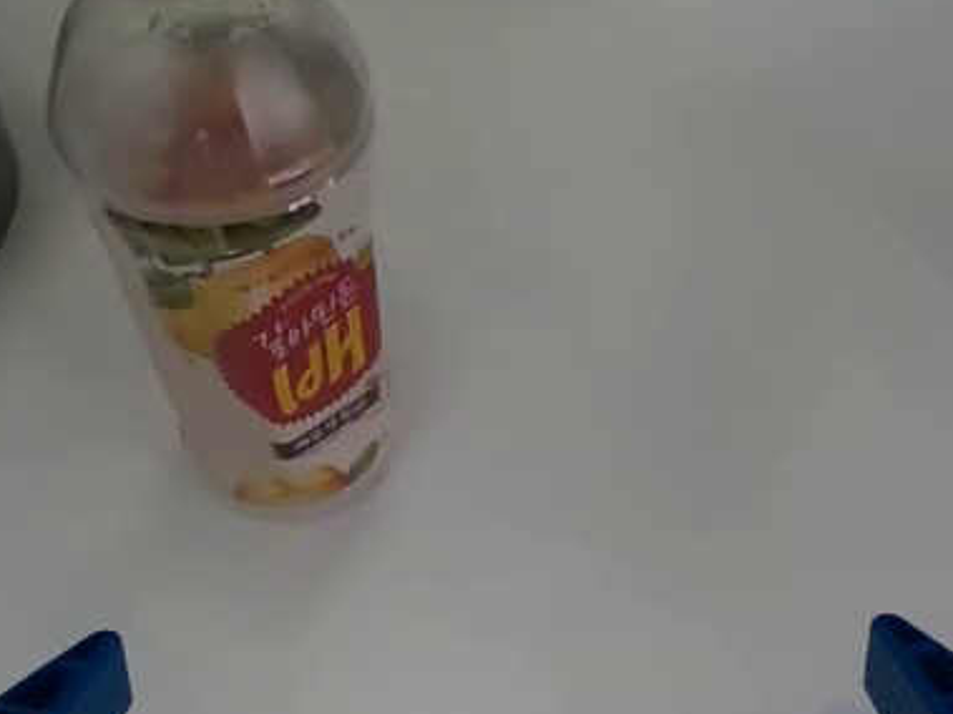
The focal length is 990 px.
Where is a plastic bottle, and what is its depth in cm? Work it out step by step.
Location: (220, 131)
Opposite edges: (84, 188), (364, 68)
Size in the image = √((364 - 84)² + (188 - 68)²) = 305 px
Real size ≈ 6.1 cm
Depth = focal length · real size / size in the image = 990 · 6.1 / 305 = 19.8 cm
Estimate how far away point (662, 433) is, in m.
0.34
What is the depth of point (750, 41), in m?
0.45
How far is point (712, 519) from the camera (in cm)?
32.4
